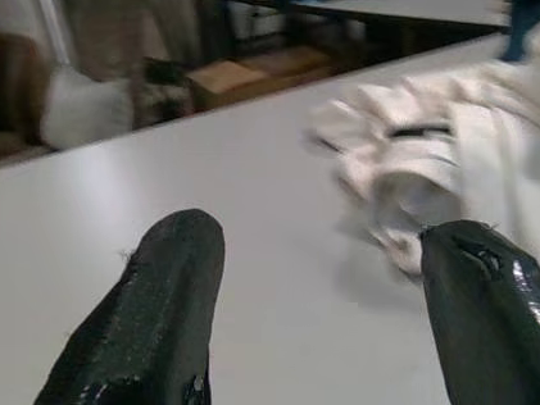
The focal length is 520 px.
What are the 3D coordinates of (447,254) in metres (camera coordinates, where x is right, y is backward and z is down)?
(0.030, -0.086, 0.009)

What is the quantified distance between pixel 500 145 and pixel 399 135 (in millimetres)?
73

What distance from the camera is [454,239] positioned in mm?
85

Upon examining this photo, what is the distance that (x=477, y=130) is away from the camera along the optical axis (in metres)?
0.319

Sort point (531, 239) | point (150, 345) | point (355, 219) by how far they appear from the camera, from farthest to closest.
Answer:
point (355, 219), point (531, 239), point (150, 345)

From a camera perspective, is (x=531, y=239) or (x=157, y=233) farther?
(x=531, y=239)

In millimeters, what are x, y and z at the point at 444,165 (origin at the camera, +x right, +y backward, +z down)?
(105, -310, -22)

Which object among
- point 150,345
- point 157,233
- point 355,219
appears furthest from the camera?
point 355,219

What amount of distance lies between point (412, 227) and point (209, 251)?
265 millimetres

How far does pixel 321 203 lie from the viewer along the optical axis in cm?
42.3

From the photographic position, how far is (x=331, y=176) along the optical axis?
463mm

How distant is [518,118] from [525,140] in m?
0.020

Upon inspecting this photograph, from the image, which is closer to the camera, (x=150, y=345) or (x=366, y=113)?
(x=150, y=345)

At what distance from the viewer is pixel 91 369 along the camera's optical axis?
6.1cm

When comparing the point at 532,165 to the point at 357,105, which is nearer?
the point at 532,165

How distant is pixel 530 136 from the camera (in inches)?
12.09

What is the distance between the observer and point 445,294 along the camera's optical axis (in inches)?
3.44

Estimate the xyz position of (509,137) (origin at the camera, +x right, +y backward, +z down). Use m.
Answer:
(0.145, -0.310, -0.039)

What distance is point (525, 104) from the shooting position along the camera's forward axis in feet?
1.064

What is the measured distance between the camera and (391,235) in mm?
338

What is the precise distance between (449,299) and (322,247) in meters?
0.280

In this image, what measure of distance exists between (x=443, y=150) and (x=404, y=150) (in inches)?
0.99

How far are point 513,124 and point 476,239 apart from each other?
0.874 feet
